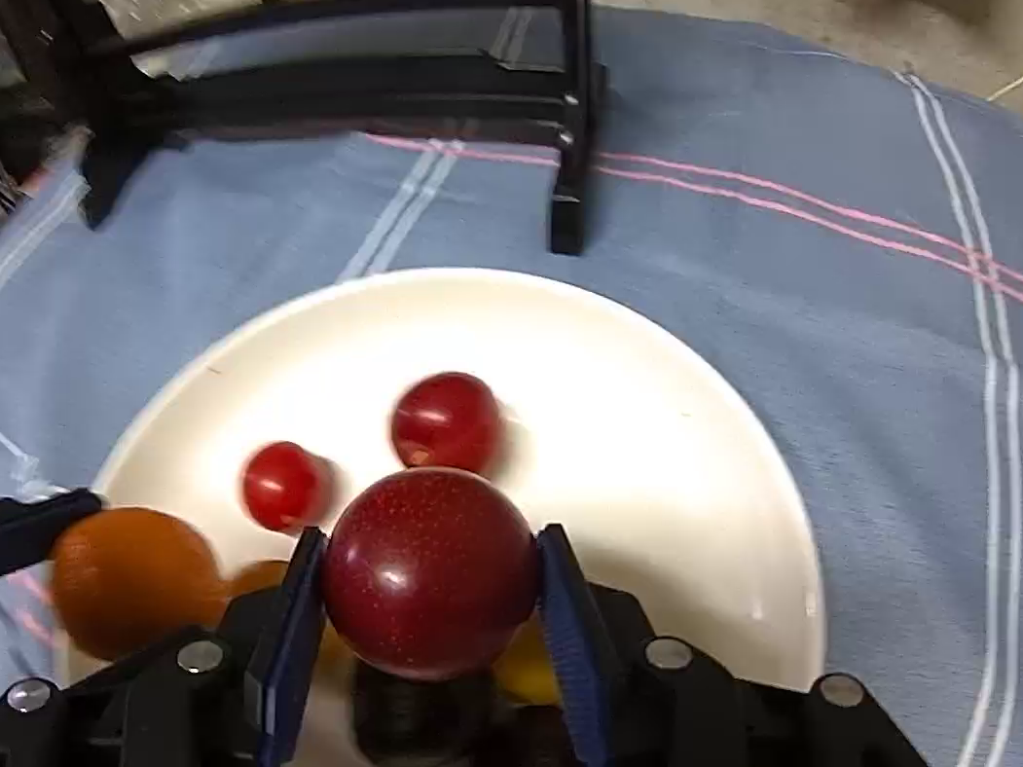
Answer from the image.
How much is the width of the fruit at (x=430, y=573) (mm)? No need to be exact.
Around 39 mm, I'd say.
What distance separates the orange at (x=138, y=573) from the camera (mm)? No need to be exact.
The orange at (x=138, y=573) sits about 123 mm away.
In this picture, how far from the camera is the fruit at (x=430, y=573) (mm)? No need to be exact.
The fruit at (x=430, y=573) sits about 98 mm away.
